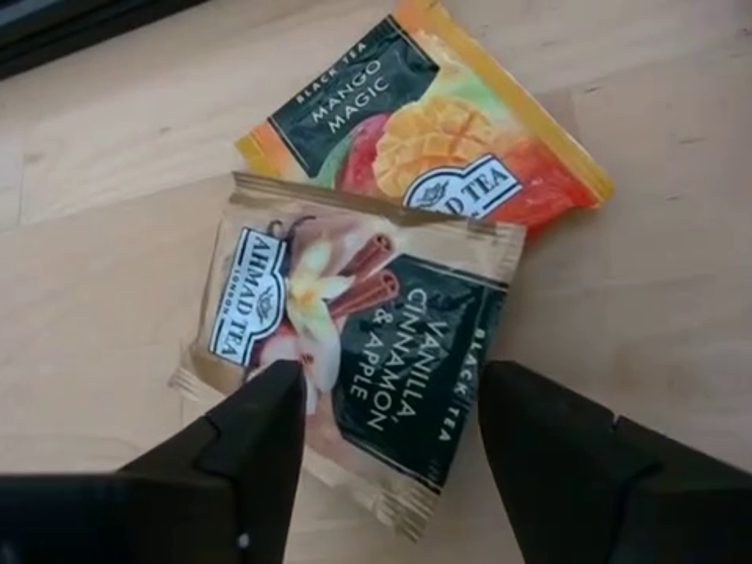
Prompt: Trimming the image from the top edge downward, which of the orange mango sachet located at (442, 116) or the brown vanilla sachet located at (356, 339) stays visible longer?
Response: The brown vanilla sachet.

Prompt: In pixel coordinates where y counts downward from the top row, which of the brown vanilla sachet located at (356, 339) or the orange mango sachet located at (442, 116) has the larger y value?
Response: The brown vanilla sachet.

